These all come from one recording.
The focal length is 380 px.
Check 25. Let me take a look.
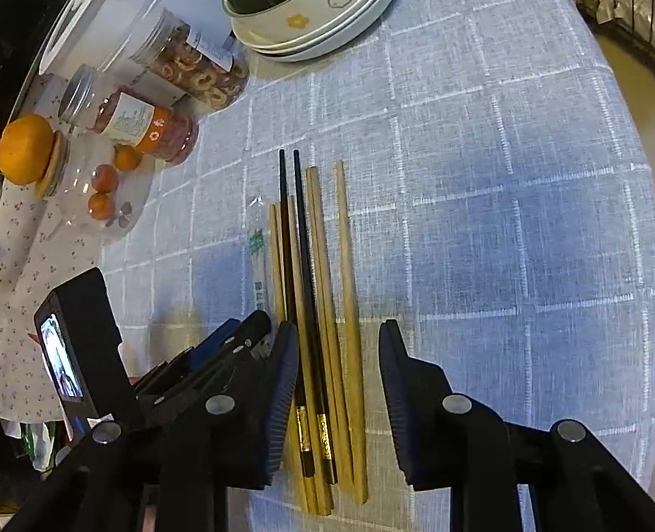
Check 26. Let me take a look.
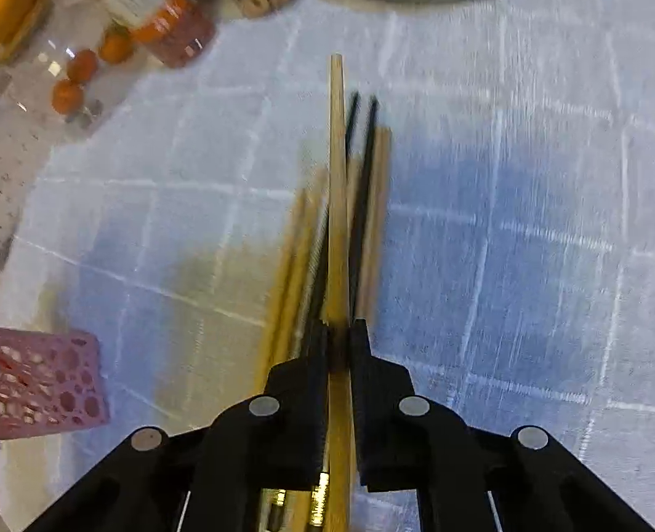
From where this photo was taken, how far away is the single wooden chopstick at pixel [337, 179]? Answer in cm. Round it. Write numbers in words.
Fourteen centimetres

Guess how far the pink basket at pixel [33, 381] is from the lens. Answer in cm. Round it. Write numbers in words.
Seventeen centimetres

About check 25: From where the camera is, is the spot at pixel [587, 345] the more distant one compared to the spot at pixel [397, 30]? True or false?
False

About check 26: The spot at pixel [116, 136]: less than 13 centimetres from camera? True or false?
False

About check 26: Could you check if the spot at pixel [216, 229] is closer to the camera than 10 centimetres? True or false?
False

